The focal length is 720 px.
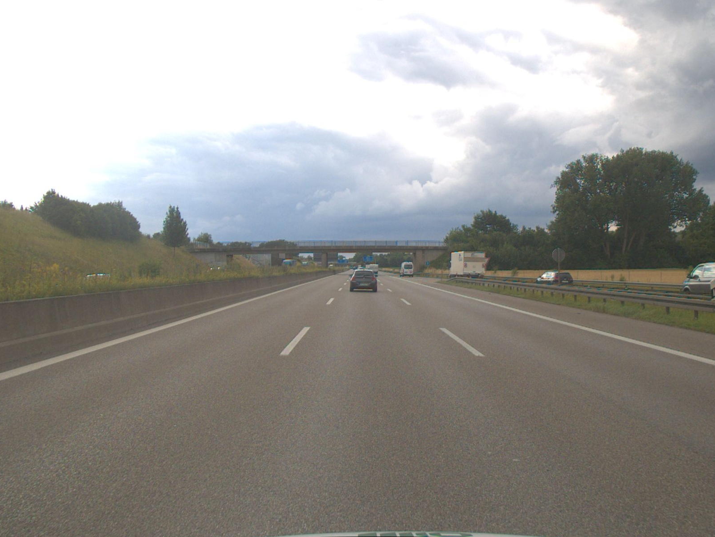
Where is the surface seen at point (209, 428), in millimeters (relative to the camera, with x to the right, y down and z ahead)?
(-1420, 1464, 6970)

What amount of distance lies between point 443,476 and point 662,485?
5.19 ft

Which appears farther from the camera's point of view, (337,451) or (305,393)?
(305,393)

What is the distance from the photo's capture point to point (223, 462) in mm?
5817

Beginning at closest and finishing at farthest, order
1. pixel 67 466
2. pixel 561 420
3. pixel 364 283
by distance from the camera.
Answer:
pixel 67 466, pixel 561 420, pixel 364 283

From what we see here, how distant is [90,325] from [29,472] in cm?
1021

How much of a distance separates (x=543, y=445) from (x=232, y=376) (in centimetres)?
531

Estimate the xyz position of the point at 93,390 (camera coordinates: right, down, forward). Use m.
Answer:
(-3.32, 1.47, 9.21)

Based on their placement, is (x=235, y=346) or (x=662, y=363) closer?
(x=662, y=363)

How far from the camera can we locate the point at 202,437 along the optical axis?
6.67m

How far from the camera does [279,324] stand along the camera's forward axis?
2000 cm

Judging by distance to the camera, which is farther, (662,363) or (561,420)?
(662,363)

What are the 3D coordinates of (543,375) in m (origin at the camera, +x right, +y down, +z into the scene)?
(2.71, 1.49, 10.47)

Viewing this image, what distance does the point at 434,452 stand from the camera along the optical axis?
6102mm

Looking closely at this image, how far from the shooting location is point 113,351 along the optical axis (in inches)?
539

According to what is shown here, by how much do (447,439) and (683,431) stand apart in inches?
93.6

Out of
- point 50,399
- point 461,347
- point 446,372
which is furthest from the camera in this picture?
point 461,347

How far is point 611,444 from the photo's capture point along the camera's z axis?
6.40 metres

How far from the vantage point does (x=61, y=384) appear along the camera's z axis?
9726 millimetres

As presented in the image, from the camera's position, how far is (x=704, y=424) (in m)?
7.21

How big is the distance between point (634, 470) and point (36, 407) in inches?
246

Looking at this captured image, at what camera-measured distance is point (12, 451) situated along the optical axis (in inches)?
242

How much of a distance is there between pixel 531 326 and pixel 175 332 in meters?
9.33
